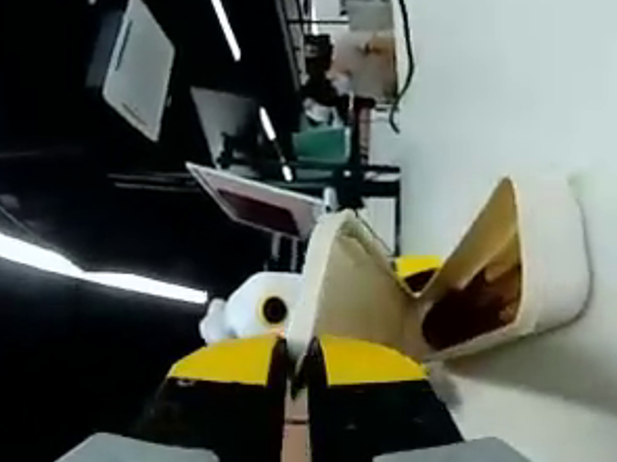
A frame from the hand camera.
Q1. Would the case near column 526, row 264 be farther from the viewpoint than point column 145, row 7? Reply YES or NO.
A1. NO

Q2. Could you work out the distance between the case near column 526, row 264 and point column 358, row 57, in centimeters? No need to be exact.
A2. About 238 centimeters

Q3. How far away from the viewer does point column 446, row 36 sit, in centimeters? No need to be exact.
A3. About 33 centimeters

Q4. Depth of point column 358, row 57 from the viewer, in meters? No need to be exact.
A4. About 2.29 meters

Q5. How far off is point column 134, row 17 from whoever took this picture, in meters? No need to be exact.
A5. About 2.82 meters

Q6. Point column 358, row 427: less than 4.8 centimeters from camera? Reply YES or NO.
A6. NO

